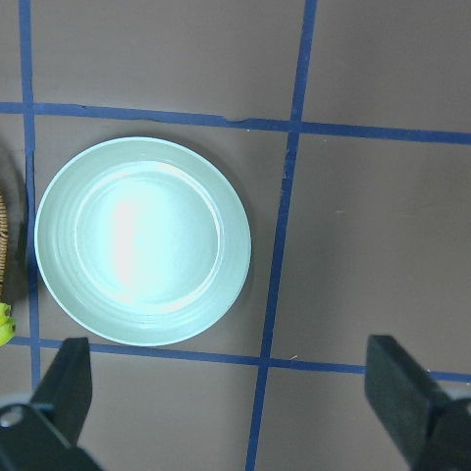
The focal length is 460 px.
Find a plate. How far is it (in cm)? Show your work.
Position in the image: (141, 235)
Endpoints: (34, 241), (250, 241)
Apparent size = 250 - 34 = 216 px
Actual size ≈ 19.8 cm
Distance = focal length * actual size / apparent size = 460 * 19.8 / 216 = 42.2 cm
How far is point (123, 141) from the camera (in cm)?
39.6
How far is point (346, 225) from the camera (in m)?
0.43
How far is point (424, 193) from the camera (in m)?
0.42
